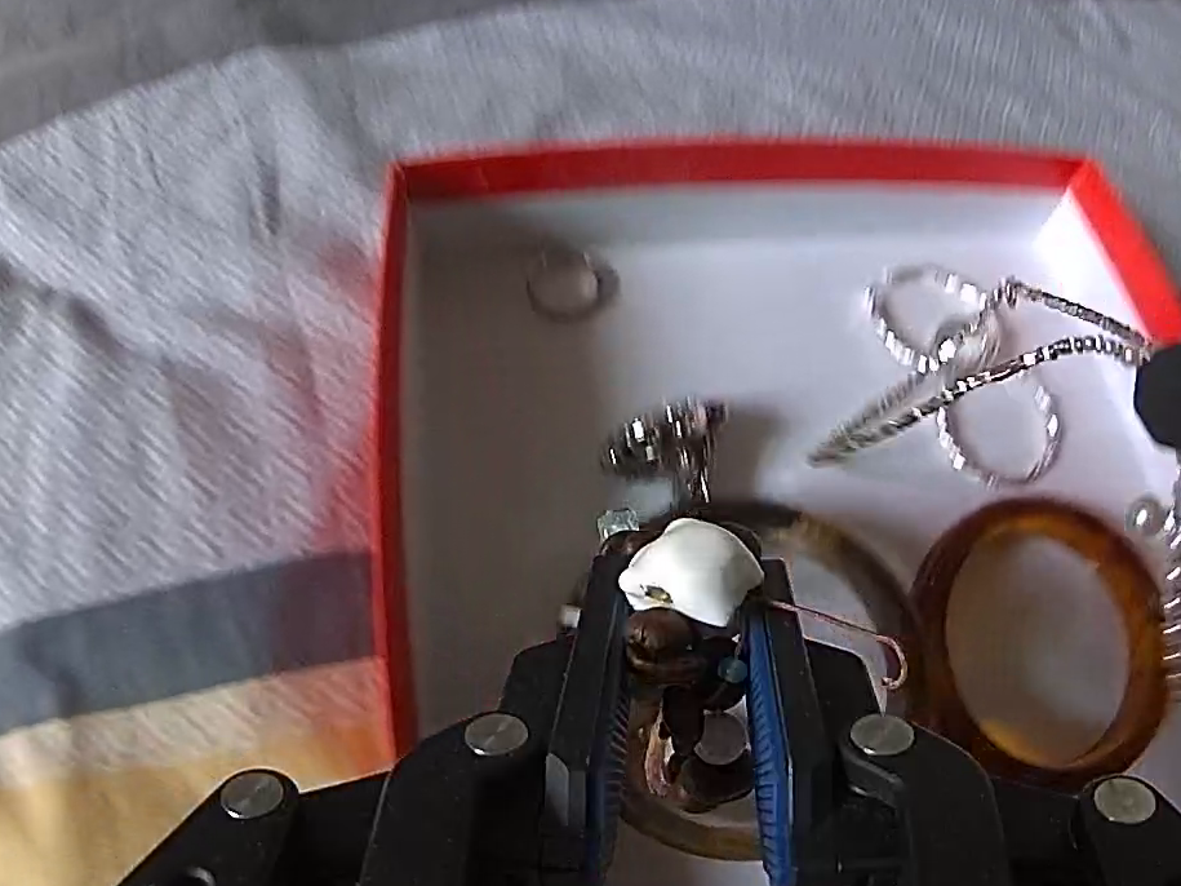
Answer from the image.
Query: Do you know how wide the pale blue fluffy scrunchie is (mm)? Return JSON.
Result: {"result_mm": null}
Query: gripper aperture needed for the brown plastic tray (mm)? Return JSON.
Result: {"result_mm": null}
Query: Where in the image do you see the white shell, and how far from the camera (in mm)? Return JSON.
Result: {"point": [691, 566], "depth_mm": 99}
